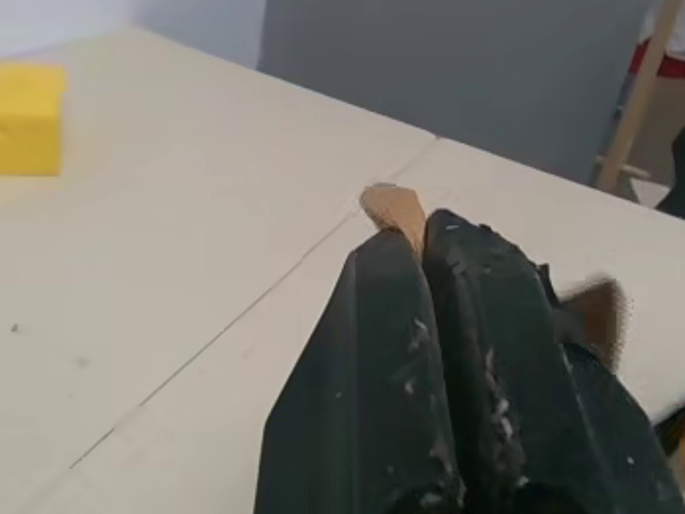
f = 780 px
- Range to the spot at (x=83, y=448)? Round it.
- 0.38 m
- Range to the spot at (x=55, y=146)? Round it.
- 0.56 m
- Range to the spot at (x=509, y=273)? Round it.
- 0.08 m
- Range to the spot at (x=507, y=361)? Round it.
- 0.07 m
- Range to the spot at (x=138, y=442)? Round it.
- 0.38 m
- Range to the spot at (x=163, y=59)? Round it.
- 0.79 m
